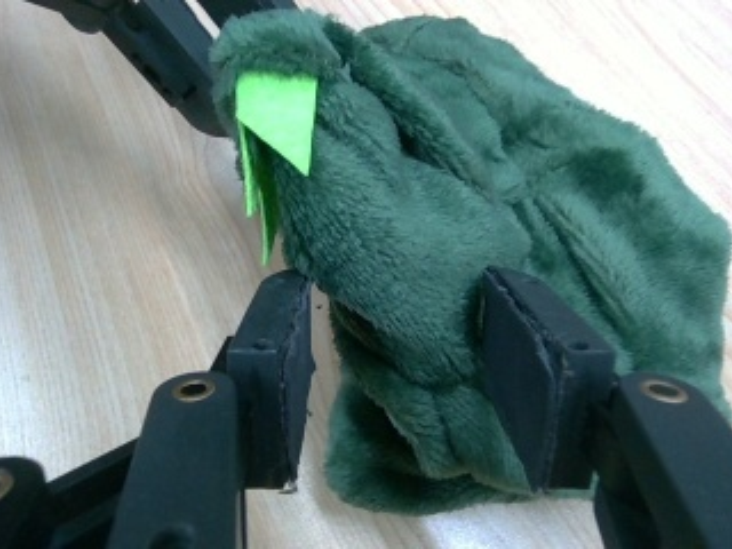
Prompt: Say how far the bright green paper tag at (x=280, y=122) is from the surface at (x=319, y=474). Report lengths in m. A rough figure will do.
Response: 0.10 meters.

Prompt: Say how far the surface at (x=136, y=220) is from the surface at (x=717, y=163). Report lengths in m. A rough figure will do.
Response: 0.24 meters.

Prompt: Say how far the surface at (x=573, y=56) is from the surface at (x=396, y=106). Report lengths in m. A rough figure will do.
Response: 0.18 meters.

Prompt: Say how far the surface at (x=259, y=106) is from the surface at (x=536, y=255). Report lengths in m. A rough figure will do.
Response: 0.08 meters.

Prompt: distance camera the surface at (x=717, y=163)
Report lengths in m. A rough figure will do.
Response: 0.22 meters.

